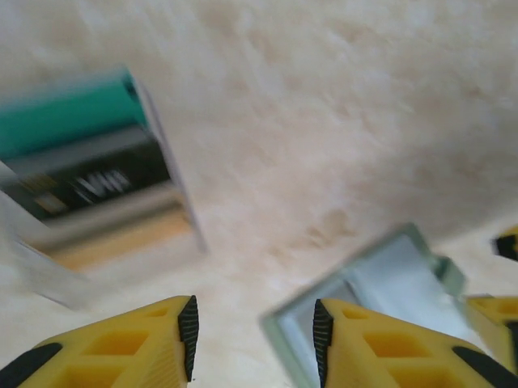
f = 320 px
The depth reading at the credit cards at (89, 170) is 7.4 in.
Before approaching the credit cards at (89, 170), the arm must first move 3.9 in left and 0.2 in up.
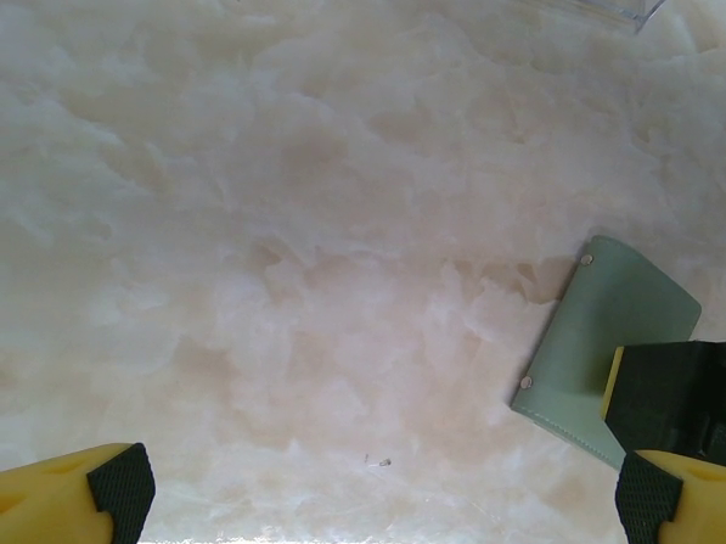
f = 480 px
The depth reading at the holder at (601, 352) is 9.7 in.
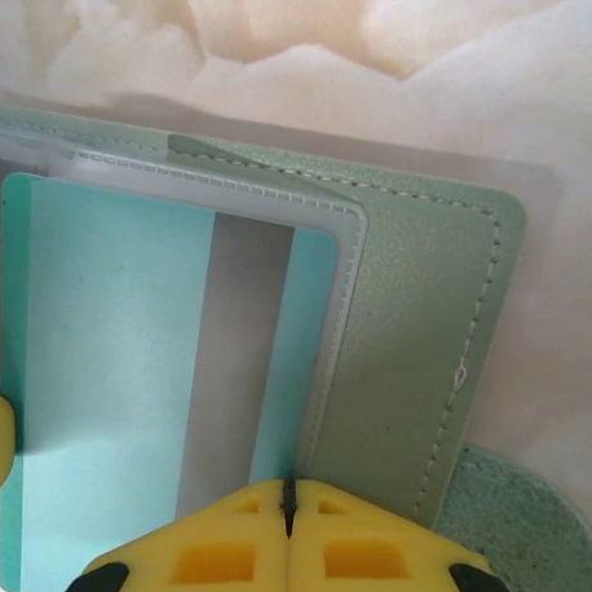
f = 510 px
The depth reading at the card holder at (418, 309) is 3.1 in.
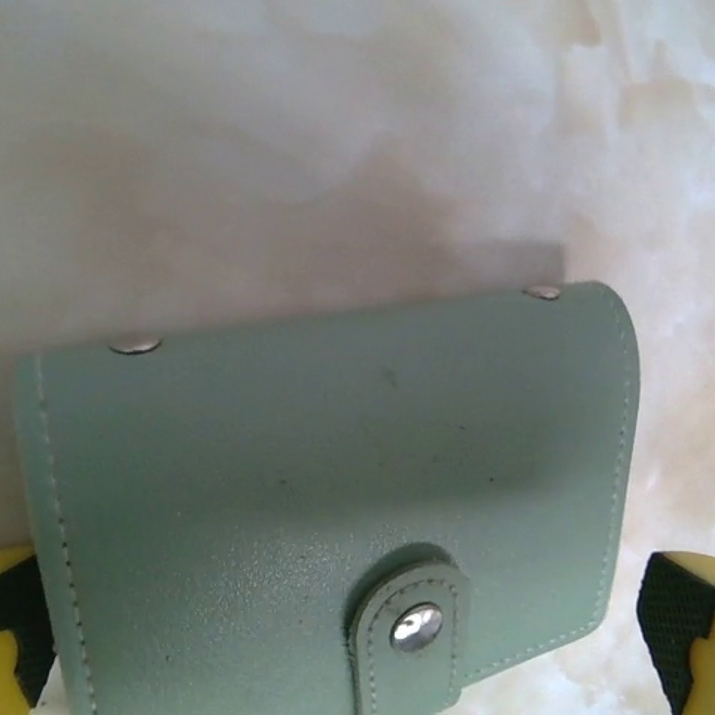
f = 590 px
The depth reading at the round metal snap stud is 3.8 in.
